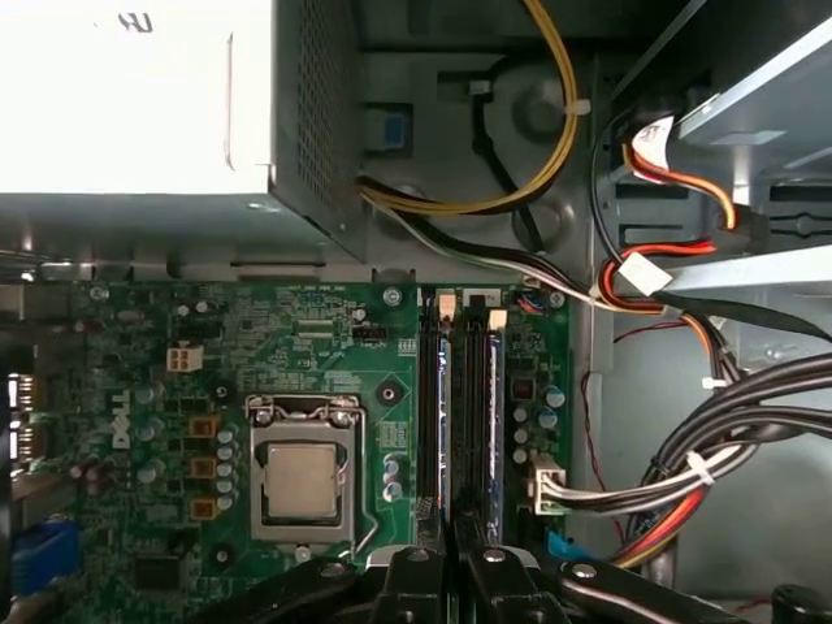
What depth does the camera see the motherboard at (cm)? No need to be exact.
It's roughly 23 cm from the lens.

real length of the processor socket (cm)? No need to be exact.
Looks like 7 cm.

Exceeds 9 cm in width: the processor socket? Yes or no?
No

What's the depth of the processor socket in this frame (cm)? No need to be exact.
23 cm from the camera.

